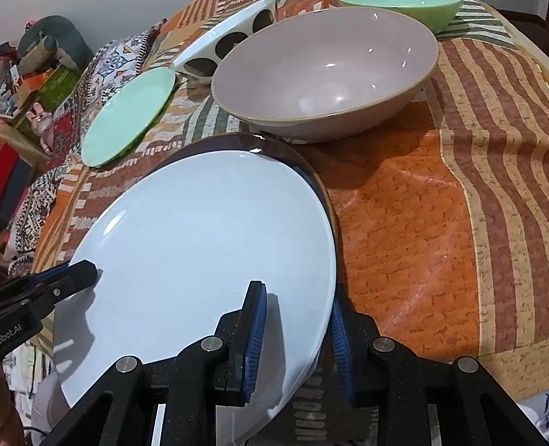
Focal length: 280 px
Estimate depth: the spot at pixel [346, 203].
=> 15.7 centimetres.
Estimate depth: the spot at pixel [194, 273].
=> 15.4 centimetres.
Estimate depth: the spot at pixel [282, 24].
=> 20.3 centimetres.
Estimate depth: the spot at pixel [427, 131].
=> 14.6 centimetres.
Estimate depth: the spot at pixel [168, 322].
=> 14.3 centimetres.
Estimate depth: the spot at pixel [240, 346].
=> 7.8 centimetres.
